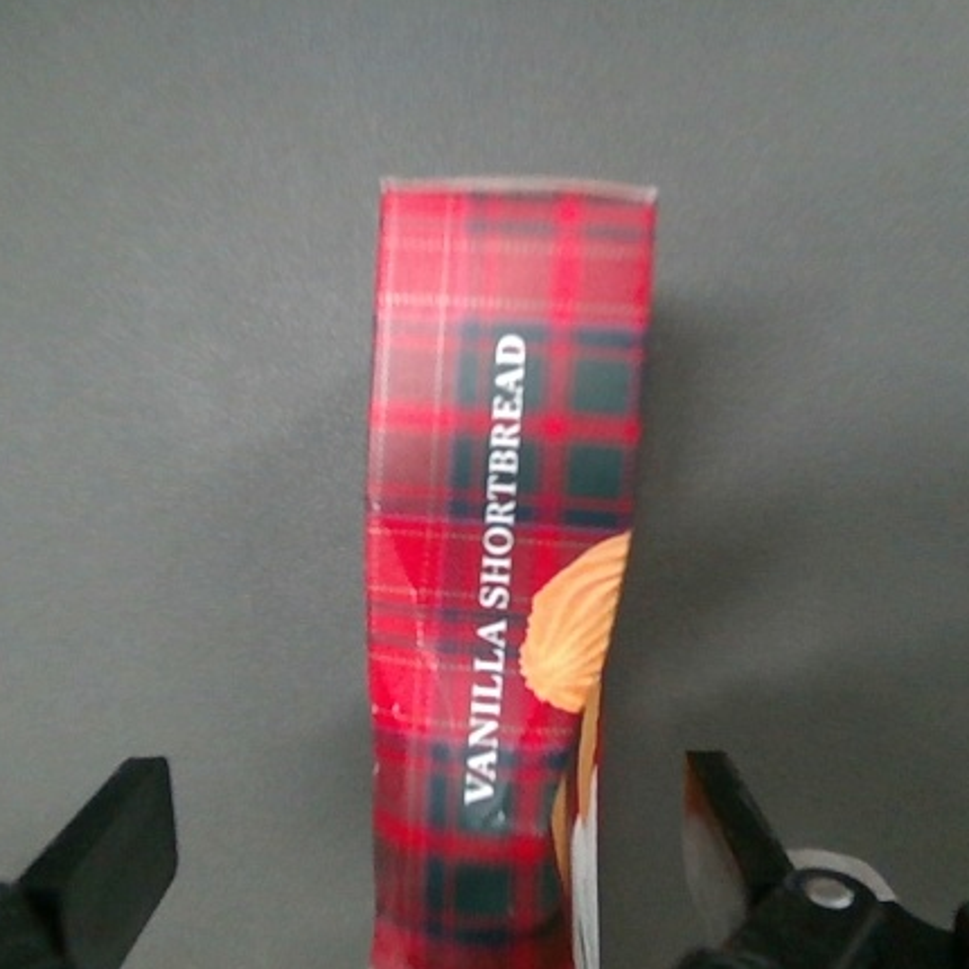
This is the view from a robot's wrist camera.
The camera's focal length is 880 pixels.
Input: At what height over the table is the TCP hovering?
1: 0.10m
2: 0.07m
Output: 2
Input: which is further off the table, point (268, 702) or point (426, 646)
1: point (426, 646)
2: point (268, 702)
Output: 1
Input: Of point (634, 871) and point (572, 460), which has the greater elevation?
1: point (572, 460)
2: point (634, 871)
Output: 1
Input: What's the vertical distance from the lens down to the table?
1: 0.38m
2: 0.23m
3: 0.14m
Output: 2
